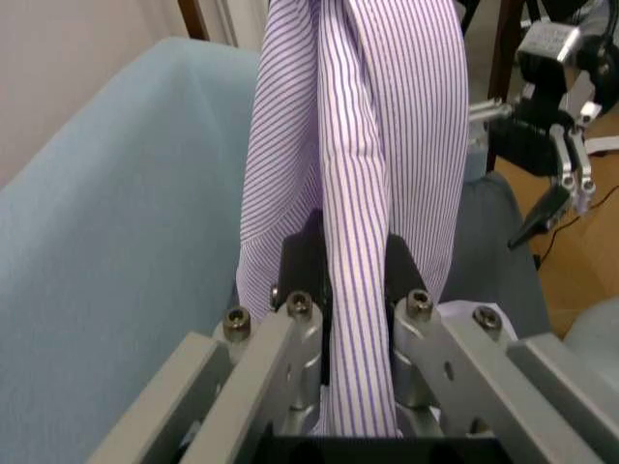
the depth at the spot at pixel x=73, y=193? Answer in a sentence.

From the viewpoint of this photo, the spot at pixel x=73, y=193 is 17.1 in away.

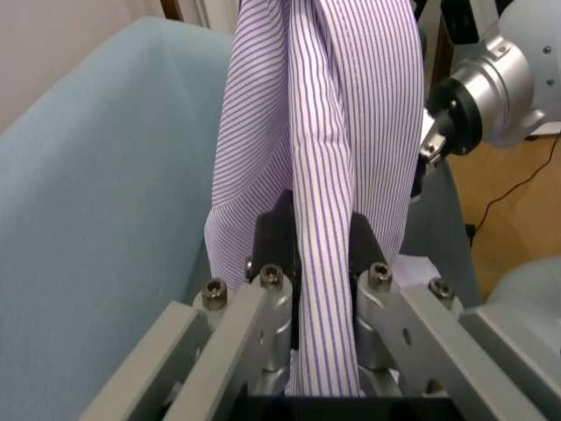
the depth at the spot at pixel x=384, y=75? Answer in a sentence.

From the viewpoint of this photo, the spot at pixel x=384, y=75 is 5.5 in away.

